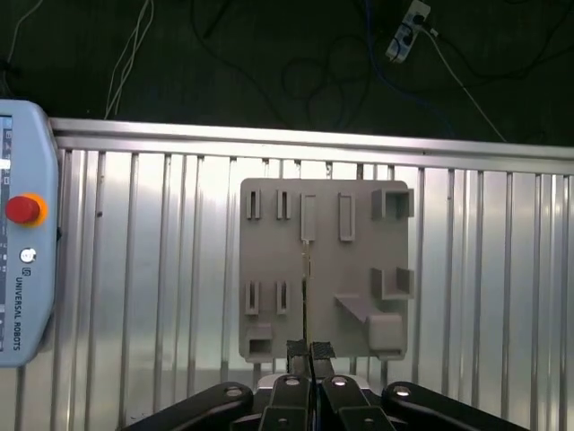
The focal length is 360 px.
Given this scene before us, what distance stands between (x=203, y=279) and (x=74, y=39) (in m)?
1.276

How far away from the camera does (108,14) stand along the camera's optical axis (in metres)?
1.267

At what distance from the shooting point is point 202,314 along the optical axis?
43.2 centimetres

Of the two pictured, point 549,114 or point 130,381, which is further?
point 549,114

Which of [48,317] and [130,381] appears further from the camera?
[130,381]

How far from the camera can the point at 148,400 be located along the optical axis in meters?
0.424

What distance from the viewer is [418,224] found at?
0.452 m

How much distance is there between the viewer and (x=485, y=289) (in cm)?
45.4

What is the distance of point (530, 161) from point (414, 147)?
15.9cm

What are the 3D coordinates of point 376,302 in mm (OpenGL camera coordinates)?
(112, -100, -437)

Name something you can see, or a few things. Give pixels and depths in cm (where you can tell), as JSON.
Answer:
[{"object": "grey pegged tray", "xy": [359, 260], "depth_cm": 43.7}, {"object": "ribbed aluminium table", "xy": [161, 296], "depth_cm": 43.0}, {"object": "ram", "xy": [306, 287]}, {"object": "teach pendant", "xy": [22, 268], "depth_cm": 38.7}]

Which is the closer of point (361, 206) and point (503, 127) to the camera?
point (361, 206)

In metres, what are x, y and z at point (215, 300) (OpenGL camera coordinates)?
(-0.085, -0.097, -0.433)

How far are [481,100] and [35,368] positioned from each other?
1.522 meters

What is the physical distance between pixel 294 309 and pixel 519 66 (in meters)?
1.455

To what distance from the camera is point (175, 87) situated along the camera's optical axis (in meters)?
1.265

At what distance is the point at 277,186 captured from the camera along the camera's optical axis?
43.4cm

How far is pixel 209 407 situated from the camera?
9.9 centimetres
